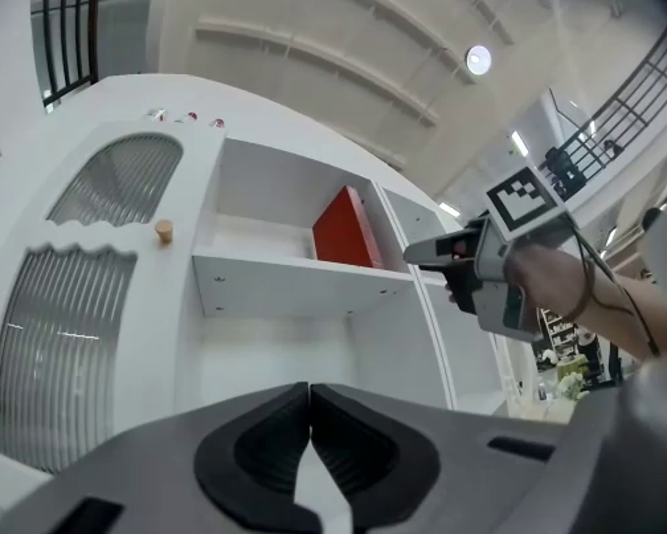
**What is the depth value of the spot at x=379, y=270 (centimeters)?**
36.0 centimeters or so.

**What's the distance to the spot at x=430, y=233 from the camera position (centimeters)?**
70.0 centimeters from the camera.

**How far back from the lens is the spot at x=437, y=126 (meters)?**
Somewhere near 4.730 meters.

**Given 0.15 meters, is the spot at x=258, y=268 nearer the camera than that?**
No.

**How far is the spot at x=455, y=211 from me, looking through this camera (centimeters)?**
I'd estimate 581.6 centimeters.

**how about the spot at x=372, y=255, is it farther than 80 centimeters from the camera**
No.

